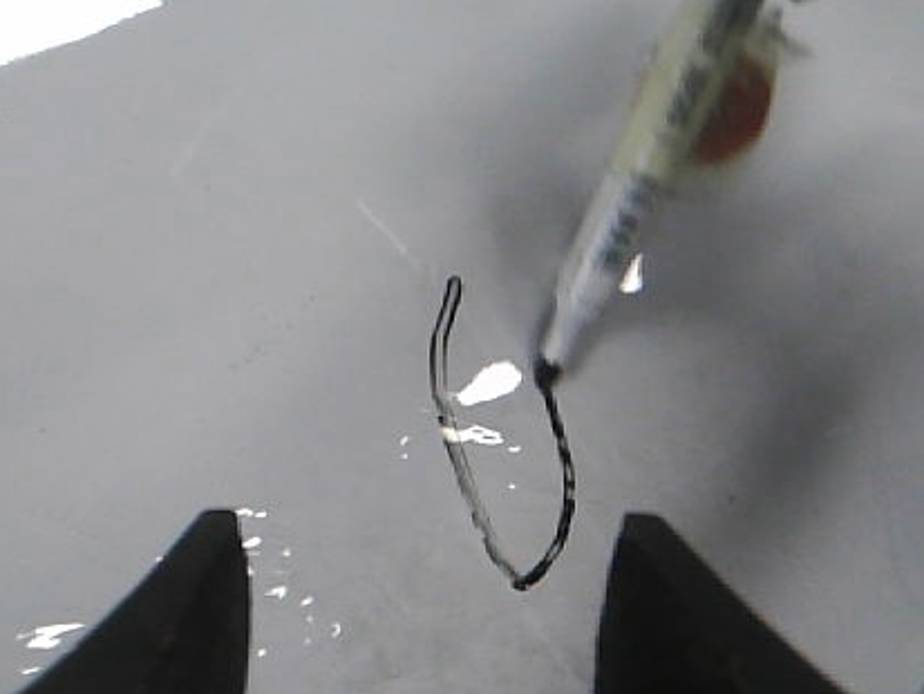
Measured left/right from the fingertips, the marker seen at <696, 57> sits 57 mm to the right.
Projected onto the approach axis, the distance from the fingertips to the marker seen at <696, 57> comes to 128 mm.
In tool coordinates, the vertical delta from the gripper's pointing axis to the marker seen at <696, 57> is 35 mm up.
